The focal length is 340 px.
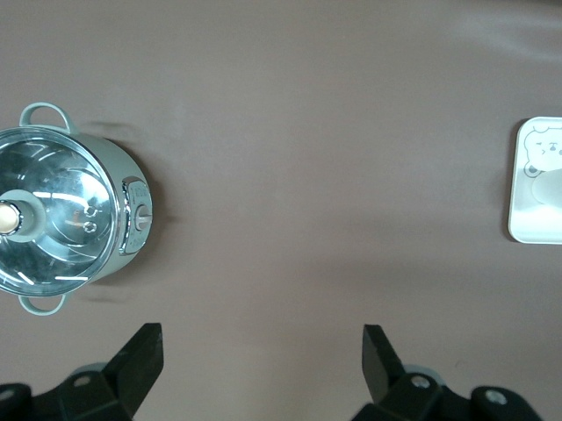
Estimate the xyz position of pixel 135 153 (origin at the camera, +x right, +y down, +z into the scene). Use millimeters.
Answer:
(-261, -106, 597)

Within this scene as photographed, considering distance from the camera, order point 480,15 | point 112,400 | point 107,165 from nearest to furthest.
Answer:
1. point 112,400
2. point 107,165
3. point 480,15

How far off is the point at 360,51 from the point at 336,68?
0.050 m

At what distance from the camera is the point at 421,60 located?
0.580 meters

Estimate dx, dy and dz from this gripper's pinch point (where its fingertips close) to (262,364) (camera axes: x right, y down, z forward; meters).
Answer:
(-0.030, 0.219, 0.470)

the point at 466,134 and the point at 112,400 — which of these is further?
the point at 466,134

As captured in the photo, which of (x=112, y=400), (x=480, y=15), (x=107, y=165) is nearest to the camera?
(x=112, y=400)

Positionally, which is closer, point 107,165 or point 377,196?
point 107,165

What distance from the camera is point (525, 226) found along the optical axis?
0.605 meters

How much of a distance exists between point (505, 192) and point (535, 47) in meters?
0.250

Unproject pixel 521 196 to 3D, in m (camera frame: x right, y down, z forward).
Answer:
(0.422, -0.031, 0.600)

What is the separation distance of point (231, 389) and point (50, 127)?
0.535m

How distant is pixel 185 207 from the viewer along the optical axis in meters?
0.606

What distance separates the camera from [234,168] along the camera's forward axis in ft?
1.966

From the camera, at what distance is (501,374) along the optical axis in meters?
0.635

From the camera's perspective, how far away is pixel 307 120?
0.591 metres

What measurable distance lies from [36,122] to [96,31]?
0.190 m

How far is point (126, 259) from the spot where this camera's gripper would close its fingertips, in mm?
450

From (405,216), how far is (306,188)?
18.3 centimetres

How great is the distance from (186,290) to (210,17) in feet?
1.578

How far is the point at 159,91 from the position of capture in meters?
0.586

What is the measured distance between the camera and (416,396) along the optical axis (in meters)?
0.099

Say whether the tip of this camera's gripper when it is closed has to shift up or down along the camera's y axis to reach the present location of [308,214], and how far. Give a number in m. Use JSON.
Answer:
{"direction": "up", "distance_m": 0.062}

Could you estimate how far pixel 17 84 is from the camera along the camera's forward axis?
58.5 centimetres

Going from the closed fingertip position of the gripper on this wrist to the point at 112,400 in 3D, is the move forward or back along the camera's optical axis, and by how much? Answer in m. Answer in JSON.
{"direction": "back", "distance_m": 0.065}

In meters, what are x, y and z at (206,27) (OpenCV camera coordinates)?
(-0.131, -0.319, 0.576)
